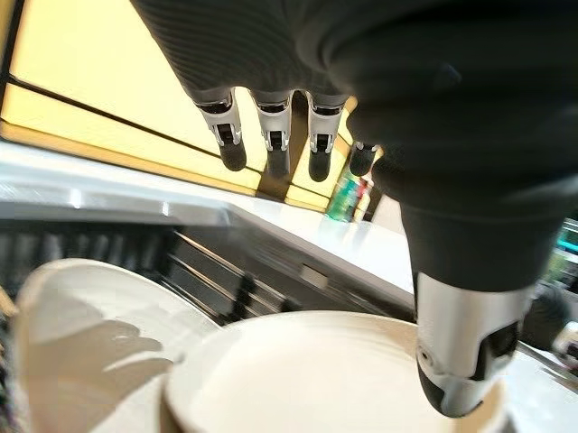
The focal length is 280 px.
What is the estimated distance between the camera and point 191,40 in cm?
7.1

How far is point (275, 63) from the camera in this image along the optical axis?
2.91 inches

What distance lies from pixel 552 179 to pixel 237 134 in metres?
0.142

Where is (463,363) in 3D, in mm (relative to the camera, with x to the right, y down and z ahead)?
(46, 36, 78)

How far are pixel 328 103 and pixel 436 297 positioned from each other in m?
0.105

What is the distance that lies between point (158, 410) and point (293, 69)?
0.668 feet

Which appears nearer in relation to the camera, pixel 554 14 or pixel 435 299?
pixel 554 14

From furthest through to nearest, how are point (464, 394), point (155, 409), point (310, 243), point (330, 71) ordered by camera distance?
point (310, 243) > point (155, 409) > point (464, 394) > point (330, 71)

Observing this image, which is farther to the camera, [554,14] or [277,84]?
[277,84]

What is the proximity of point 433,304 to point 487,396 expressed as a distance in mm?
139

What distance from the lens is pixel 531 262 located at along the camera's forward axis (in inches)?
2.38

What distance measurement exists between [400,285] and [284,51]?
425 mm

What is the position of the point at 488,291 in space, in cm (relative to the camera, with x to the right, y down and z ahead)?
(4.5, 1.4, 6.6)

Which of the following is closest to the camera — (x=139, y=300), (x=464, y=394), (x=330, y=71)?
(x=330, y=71)

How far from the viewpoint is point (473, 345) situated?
0.074 meters

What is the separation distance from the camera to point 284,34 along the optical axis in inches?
2.50

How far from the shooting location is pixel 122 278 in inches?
9.96

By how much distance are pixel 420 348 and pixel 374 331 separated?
148 mm

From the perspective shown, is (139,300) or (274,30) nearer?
(274,30)

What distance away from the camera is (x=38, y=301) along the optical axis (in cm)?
19.0

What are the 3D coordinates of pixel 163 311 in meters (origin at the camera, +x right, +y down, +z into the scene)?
(-0.121, 0.073, 0.260)

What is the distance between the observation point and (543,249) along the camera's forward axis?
2.32 inches

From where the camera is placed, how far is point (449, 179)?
2.25 inches
